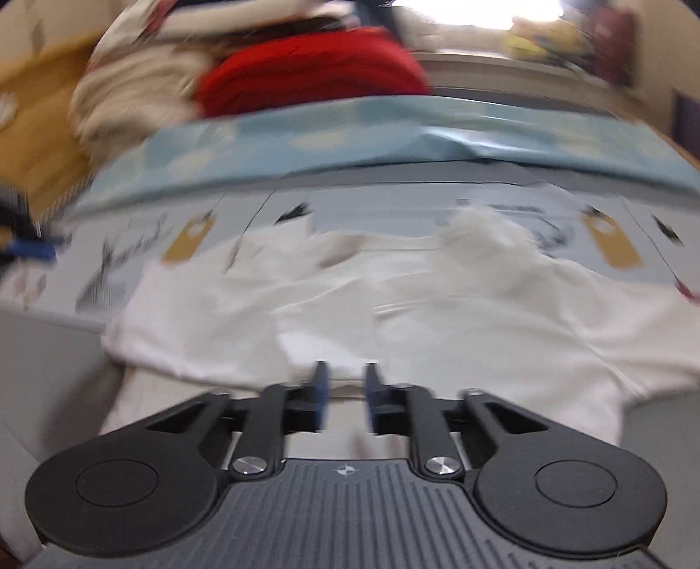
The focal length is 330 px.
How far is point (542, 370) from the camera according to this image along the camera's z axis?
23.7 centimetres

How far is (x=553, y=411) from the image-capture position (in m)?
0.207

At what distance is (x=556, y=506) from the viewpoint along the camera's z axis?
0.040 metres

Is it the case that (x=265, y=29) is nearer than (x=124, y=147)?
Yes

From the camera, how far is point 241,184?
0.573m

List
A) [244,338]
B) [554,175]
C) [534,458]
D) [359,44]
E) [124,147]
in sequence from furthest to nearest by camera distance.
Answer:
[124,147], [359,44], [554,175], [244,338], [534,458]

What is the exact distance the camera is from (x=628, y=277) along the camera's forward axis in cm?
28.9

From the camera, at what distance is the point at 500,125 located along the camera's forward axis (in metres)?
0.591

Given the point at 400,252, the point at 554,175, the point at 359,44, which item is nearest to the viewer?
the point at 400,252

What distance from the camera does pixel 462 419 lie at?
3.22 inches

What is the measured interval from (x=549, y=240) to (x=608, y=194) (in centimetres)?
24.0

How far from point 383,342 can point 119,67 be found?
1.112 meters

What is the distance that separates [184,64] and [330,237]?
29.64 inches

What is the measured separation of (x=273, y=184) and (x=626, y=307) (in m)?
0.569

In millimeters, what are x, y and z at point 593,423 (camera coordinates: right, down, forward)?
(193, 101, 188)

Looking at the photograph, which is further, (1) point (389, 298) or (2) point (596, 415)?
(1) point (389, 298)

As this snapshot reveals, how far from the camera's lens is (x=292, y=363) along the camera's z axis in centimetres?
26.6

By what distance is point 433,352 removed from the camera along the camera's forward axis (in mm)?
270

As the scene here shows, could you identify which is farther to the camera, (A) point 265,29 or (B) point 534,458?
(A) point 265,29

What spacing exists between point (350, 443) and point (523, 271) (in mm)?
221

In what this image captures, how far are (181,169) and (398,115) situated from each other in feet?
1.634

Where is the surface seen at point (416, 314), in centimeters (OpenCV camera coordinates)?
(6.5, 1.8, 30.4)

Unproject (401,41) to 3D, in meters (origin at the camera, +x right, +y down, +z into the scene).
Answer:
(0.152, -0.711, 0.703)
